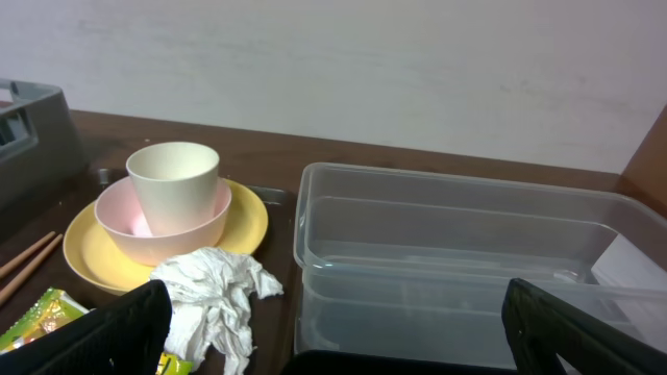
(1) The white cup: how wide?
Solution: Roughly 2.8 inches.
